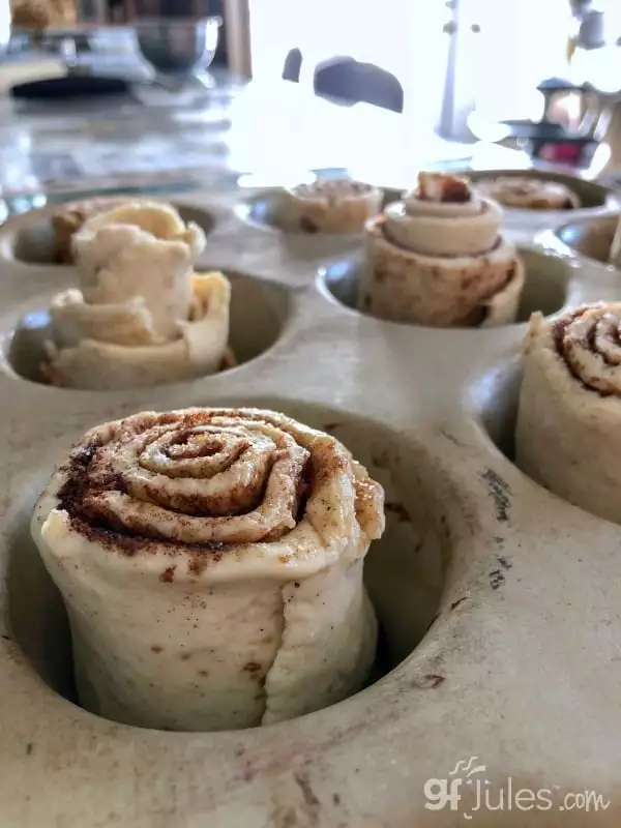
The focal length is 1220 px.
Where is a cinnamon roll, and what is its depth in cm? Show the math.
Location: (211, 566)
Edges: (43, 492), (373, 638)
Span in pixels = √((373 - 43)² + (638 - 492)²) = 361 px
Actual span ≈ 5.8 cm
Depth = focal length · actual span / span in pixels = 1220 · 5.8 / 361 = 19.6 cm
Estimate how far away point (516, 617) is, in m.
0.198
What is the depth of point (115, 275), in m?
0.250
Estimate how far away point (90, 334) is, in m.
0.251
